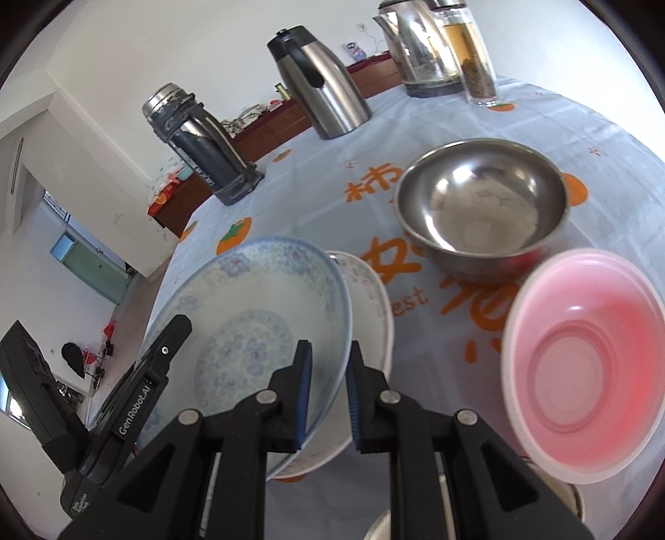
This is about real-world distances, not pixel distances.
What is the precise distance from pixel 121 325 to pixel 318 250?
513.7 cm

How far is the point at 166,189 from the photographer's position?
6.906ft

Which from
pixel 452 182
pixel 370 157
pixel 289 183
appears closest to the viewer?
pixel 452 182

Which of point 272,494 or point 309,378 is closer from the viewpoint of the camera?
point 309,378

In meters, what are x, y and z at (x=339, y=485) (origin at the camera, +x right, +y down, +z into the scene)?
(0.010, 0.135, 0.131)

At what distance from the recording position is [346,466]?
0.453 feet

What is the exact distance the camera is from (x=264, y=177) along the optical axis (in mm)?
534

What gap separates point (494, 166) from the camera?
0.151 meters

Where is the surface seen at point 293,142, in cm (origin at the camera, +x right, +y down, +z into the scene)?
(-8.4, -37.8, 59.9)

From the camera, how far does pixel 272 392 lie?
0.079m

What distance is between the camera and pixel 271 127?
1822 mm

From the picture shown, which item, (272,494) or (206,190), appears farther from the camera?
(206,190)

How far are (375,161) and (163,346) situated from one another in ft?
1.102

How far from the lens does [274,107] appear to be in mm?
1777

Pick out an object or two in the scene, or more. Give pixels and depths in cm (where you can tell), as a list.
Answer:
- steel bowl (482, 208): 15.7 cm
- pink bowl (582, 374)
- blue-patterned white plate (258, 328): 17.8 cm

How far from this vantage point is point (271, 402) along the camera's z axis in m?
0.075

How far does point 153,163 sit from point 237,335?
3.111m

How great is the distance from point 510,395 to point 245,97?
268.7 centimetres
